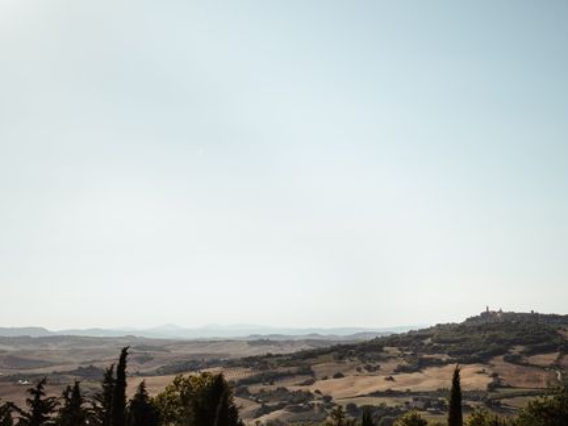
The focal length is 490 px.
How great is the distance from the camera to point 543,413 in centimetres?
3929

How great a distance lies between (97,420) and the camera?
1825 inches

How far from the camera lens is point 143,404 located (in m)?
46.5

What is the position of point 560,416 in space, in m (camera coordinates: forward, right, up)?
(38.08, 22.52, -16.65)

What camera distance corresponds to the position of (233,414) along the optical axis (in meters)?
49.2

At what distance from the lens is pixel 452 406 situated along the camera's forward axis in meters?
37.5

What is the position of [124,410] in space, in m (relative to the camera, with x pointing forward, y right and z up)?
(42.12, -14.14, -17.68)

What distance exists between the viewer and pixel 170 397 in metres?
67.6

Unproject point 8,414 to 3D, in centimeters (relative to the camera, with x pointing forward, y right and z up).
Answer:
(4617, -2664, -1971)

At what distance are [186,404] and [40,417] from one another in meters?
29.2

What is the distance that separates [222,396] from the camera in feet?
144

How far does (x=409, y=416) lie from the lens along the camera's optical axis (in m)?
62.6

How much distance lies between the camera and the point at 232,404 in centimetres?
5104
